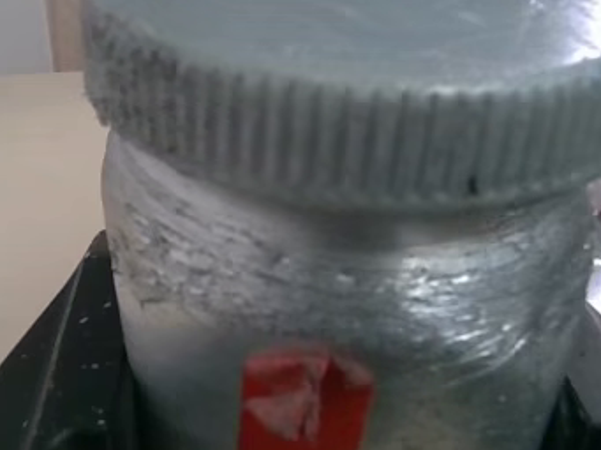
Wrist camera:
1. What's the range from the camera to the surface at 254,276? Report lengths in mm. Digits only.
54
2. If I'm looking through this camera, how far away is the surface at 295,330? Report lengths in mm. Digits only.
55
3. What is the distance between the camera and the surface at 131,247? Report lengths in mm. Digits only.
59
